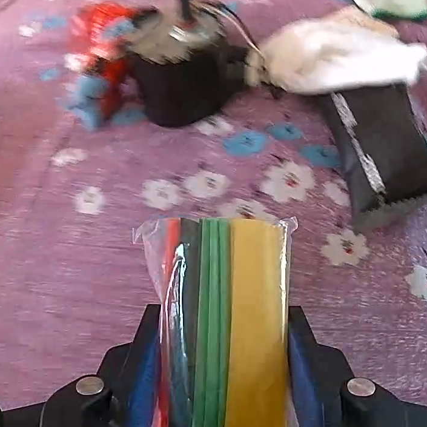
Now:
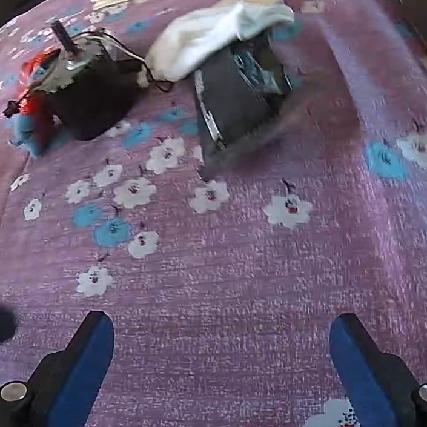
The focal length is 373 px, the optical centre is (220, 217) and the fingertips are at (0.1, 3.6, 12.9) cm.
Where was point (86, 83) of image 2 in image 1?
[198, 62]
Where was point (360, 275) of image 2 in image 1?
out of view
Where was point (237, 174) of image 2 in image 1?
[378, 230]
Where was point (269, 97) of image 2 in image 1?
out of view
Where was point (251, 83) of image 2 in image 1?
out of view
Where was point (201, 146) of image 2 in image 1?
[339, 187]
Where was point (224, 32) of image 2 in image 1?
[394, 68]
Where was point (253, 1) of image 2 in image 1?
[372, 28]
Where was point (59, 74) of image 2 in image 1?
[161, 40]
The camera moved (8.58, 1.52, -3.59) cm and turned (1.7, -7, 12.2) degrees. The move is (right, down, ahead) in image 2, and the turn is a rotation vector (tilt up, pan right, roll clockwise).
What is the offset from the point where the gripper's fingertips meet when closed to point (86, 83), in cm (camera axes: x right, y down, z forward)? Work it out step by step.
Match in image 1: (198, 62)
Lens distortion: too large to triangulate
Estimated depth: about 23.0 cm
Right of the camera: about -9.2 cm
Down from the camera: about -9.1 cm
Offset = (right, down, depth) - fingertips = (-9.2, -9.1, 23.0) - (0.1, 3.6, 12.9) = (-9.3, -12.7, 10.1) cm
Would closing now pinch that exact spot? no
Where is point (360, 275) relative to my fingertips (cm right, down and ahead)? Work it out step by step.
Match in image 1: out of view, so can't triangulate
Estimated depth: about 14.5 cm
Right of the camera: about 5.8 cm
Down from the camera: about 2.4 cm
Offset = (right, down, depth) - fingertips = (5.8, 2.4, 14.5) - (0.1, 3.6, 12.9) = (5.7, -1.2, 1.6) cm
Would closing now pinch that exact spot? no
